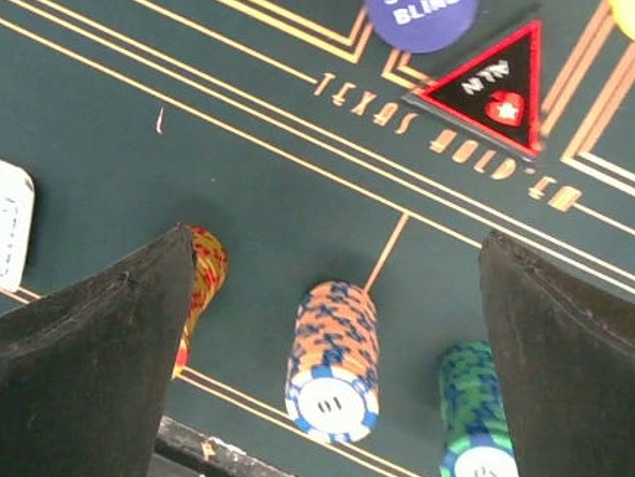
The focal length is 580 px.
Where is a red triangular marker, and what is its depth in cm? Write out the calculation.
Location: (490, 96)
Edges: (473, 59), (531, 155)
Size in the image = √((531 - 473)² + (155 - 59)²) = 112 px
True size ≈ 5.1 cm
Depth = focal length × true size / size in the image = 580 × 5.1 / 112 = 26.4 cm
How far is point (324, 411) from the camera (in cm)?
24.6
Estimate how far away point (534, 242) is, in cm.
27.8
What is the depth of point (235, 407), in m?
0.343
